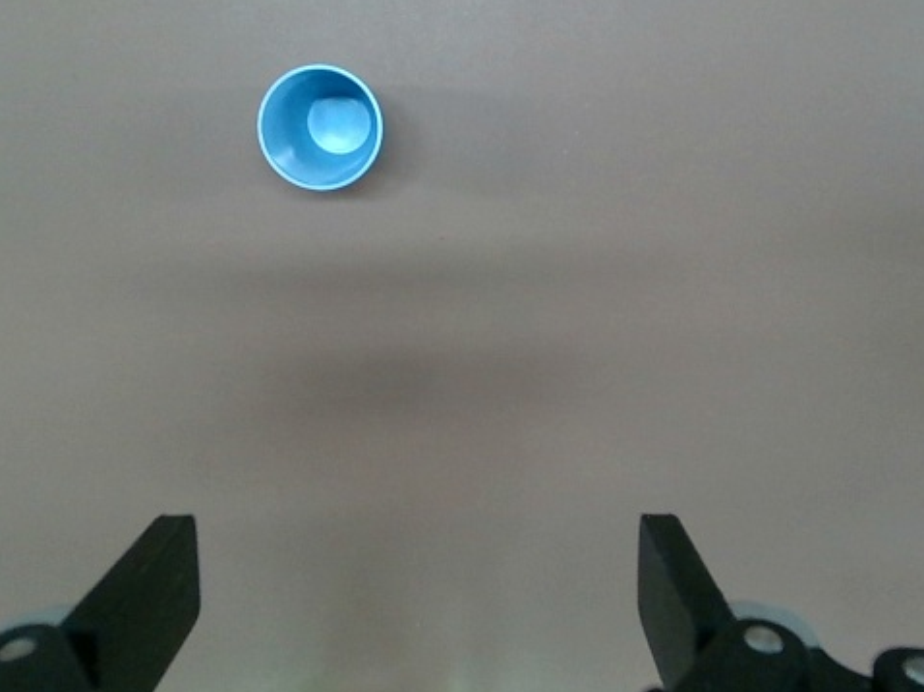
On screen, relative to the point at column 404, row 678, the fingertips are higher.
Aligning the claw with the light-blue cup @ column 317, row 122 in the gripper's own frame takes 10.4 centimetres left and 12.1 centimetres up.
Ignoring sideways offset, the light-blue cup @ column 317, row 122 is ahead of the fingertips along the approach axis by 41.5 centimetres.
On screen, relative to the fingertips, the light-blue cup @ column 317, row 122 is higher.
